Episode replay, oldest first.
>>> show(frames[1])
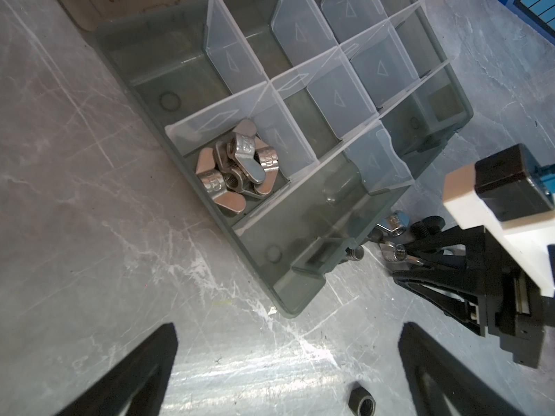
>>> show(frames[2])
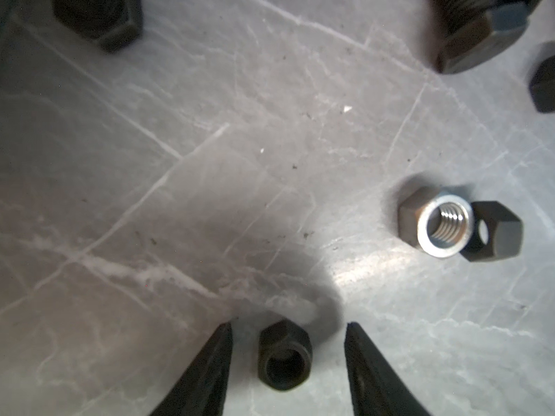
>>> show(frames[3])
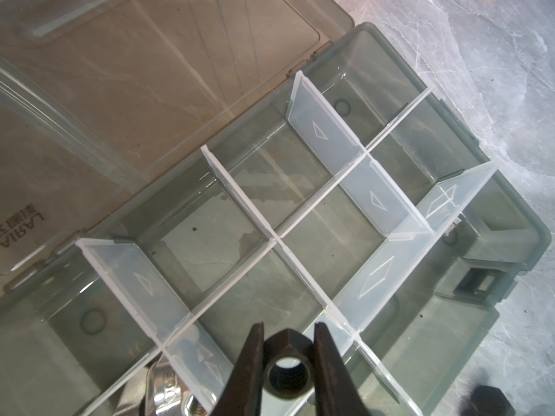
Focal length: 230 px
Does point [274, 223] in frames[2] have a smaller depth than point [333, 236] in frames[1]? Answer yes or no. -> Yes
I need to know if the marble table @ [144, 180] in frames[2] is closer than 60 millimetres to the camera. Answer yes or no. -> No
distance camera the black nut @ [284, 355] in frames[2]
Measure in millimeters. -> 98
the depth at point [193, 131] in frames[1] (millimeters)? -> 153
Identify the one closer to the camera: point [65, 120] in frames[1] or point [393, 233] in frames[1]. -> point [65, 120] in frames[1]
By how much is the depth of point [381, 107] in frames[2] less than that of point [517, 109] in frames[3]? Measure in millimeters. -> 136
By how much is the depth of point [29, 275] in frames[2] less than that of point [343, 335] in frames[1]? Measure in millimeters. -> 129
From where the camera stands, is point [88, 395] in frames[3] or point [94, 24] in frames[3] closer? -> point [88, 395] in frames[3]
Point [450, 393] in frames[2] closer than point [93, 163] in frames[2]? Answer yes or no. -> No
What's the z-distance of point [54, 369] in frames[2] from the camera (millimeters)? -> 97
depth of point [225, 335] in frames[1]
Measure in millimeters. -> 184
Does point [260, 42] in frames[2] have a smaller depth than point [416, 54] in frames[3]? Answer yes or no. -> Yes
